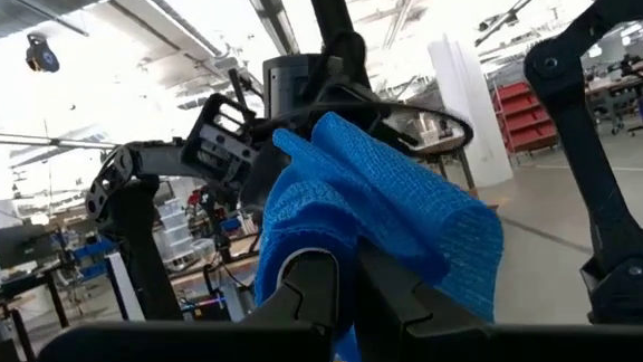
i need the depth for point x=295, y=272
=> I'd estimate 77 mm.
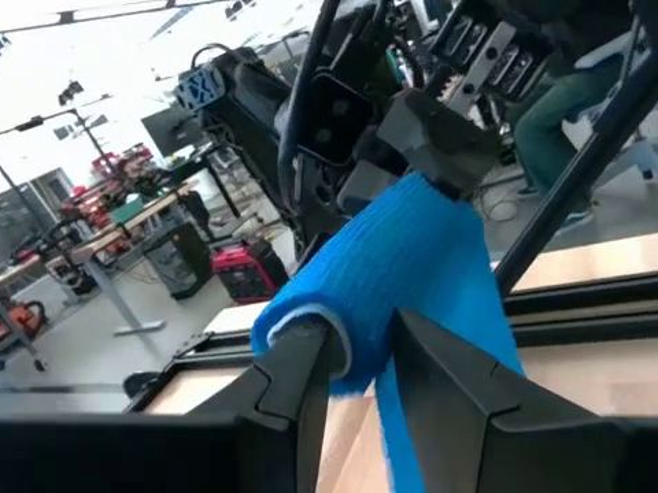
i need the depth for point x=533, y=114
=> I'd estimate 2057 mm.
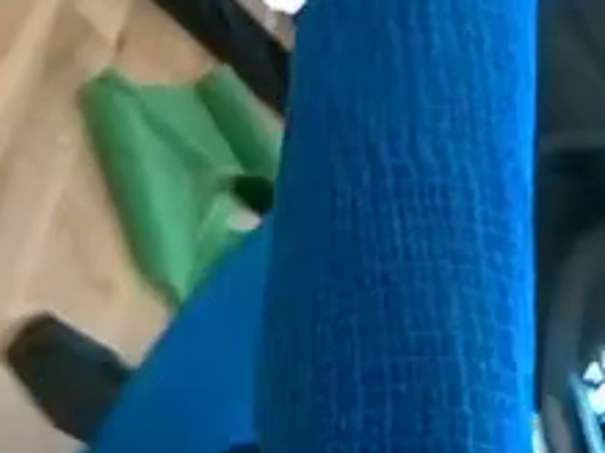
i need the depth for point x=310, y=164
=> I'd estimate 103 mm.
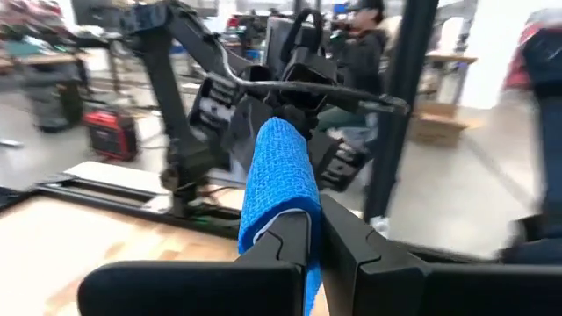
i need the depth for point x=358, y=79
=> I'd estimate 2068 mm.
